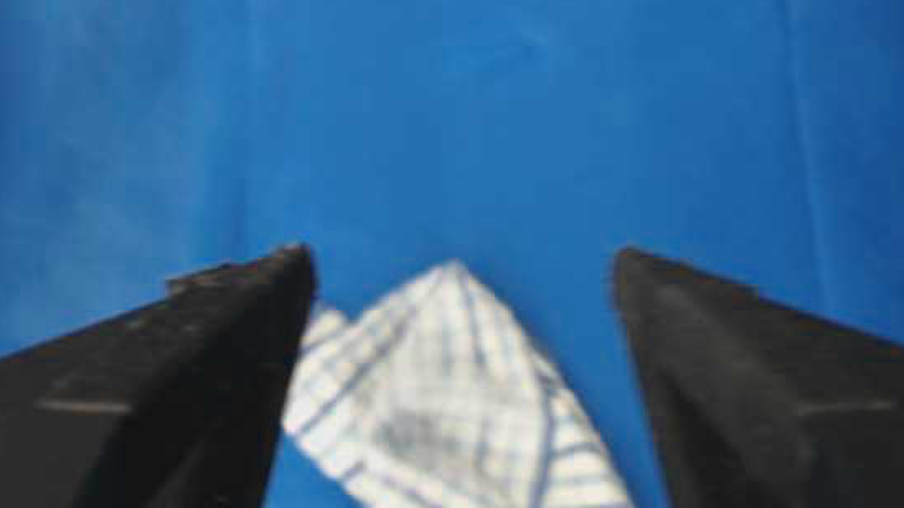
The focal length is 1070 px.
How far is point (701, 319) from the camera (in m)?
0.114
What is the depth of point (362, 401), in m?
0.462
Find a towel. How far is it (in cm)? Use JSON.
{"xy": [454, 454], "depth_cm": 45.7}
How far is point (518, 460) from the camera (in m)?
0.457
